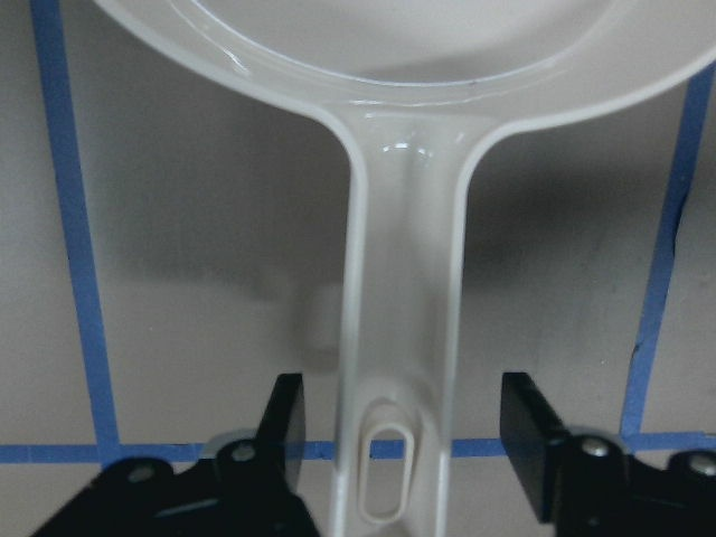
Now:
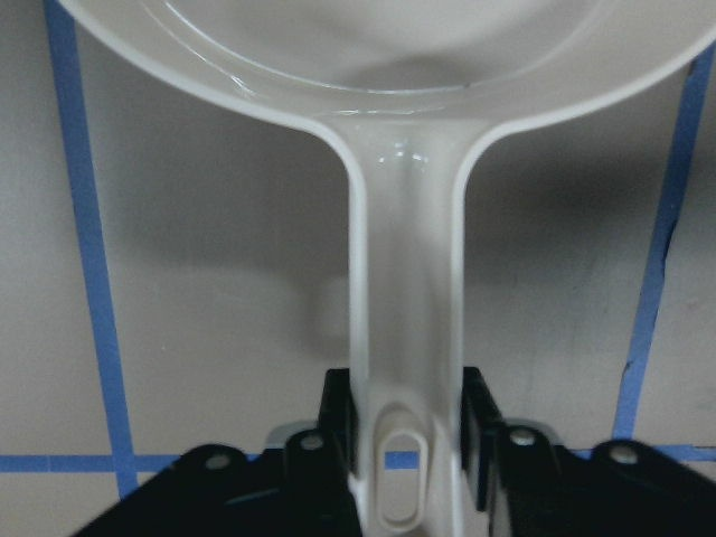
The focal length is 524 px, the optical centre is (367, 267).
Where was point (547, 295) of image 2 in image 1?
[553, 273]
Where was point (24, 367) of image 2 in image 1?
[2, 351]
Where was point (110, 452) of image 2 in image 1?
[94, 442]
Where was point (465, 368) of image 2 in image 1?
moved
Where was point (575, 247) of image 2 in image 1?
[582, 222]
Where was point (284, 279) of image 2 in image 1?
[278, 255]
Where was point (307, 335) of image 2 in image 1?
[302, 315]
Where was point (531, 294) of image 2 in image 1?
[537, 272]
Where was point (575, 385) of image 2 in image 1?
[583, 368]
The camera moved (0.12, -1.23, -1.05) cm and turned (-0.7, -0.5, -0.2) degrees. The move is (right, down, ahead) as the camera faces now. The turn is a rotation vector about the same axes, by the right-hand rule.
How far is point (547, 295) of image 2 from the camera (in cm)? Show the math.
Same point in image 1: (553, 273)
Lens distortion: small
Without the rotation = (553, 273) rotated by (0.7, 0.5, 0.2) degrees = (558, 267)
Parallax in y = 267 - 295 = -28 px
Pixels from centre = 267 - 267 = 0 px
Depth = (focal length · move down - pixels from centre · move ahead) / parallax = (524 · (-1.23) - 0 · (-1.05)) / (-28) = (-644.52 - 0) / (-28) = -644.52 / (-28) = 23.0 cm
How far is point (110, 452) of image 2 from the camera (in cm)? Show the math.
Same point in image 1: (94, 442)
Lens distortion: small
Without the rotation = (94, 442) rotated by (0.7, 0.5, 0.2) degrees = (100, 433)
Parallax in y = 433 - 452 = -19 px
Pixels from centre = 433 - 267 = 166 px
Depth = (focal length · move down - pixels from centre · move ahead) / parallax = (524 · (-1.23) - 166 · (-1.05)) / (-19) = (-644.52 - (-174.3)) / (-19) = -470.22 / (-19) = 24.7 cm
